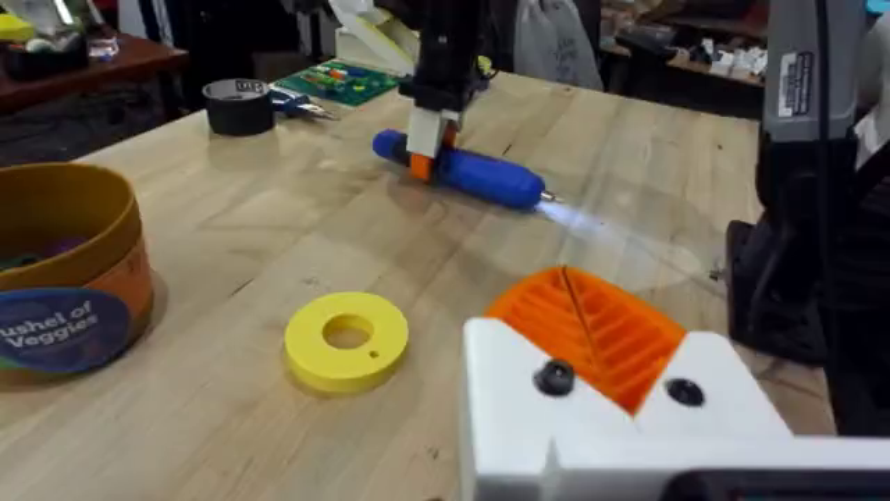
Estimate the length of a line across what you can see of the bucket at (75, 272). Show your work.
Real size ≈ 15.2 cm
Opposite edges: (76, 164), (76, 372)
Size in the image = 372 − 164 = 208 px
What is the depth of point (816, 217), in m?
0.367
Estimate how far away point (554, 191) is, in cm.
60.5
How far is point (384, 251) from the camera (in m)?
0.480
